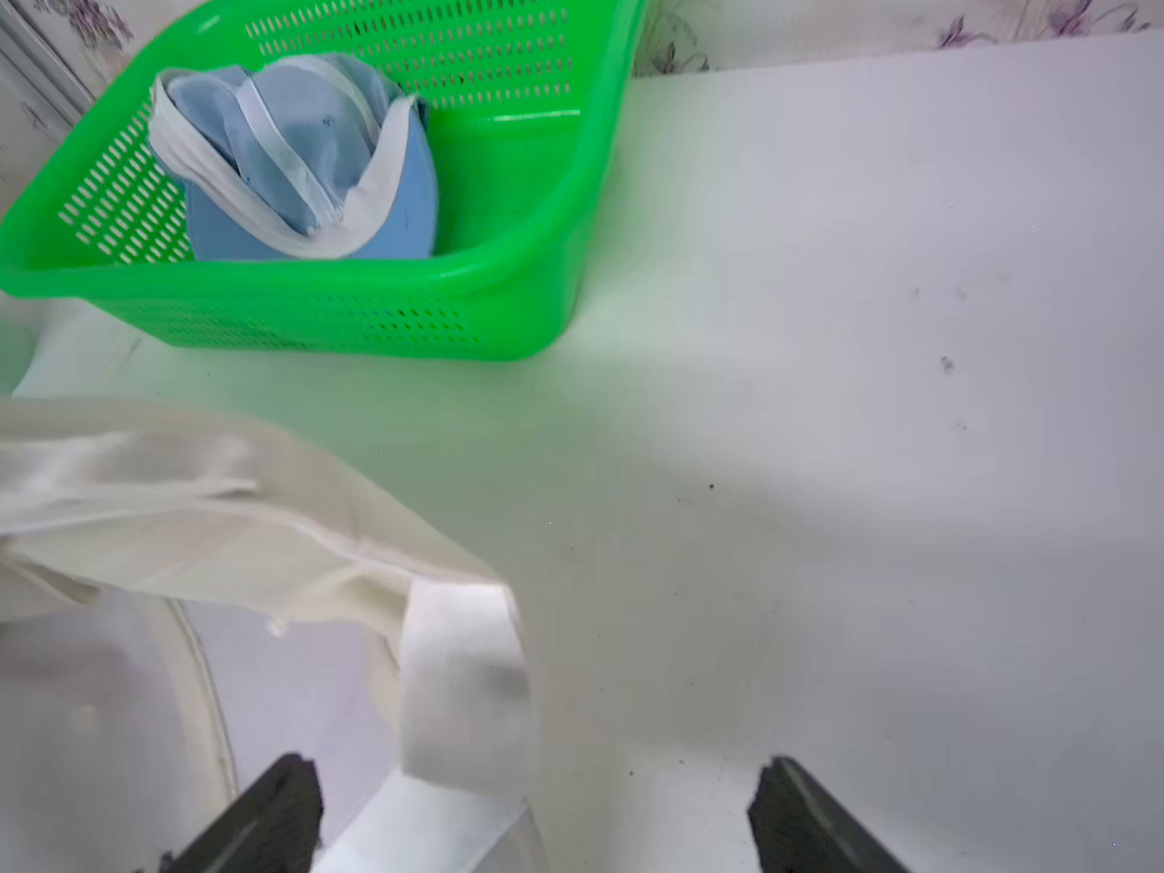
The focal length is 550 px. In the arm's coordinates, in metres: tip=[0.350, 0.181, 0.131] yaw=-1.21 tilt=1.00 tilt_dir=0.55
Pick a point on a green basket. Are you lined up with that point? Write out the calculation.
Green basket: at (515, 60)
Where the gripper would land if lowered straight down: (618, 794)
Error right in the picture ≈ -0.033 m
Error up in the picture ≈ 0.398 m
Picture right, in the arm's axes = (cos(yaw), sin(yaw)) = (cos(-1.21), sin(-1.21)) = (0.353, -0.936)
Picture up, in the arm's axes = (-sin(yaw), cos(yaw)) = (0.936, 0.353)
Move = error right × picture right + error up × picture up = -0.033 × (0.353, -0.936) + 0.398 × (0.936, 0.353) = (0.361, 0.171) m
Target = tip + move = (0.350, 0.181) + (0.361, 0.171) = (0.711, 0.352) m
Distance to move = √(0.361² + 0.171²) = 0.399 m
Lined up (within 0.02 m)? 0.399 ≥ 0.02, so no
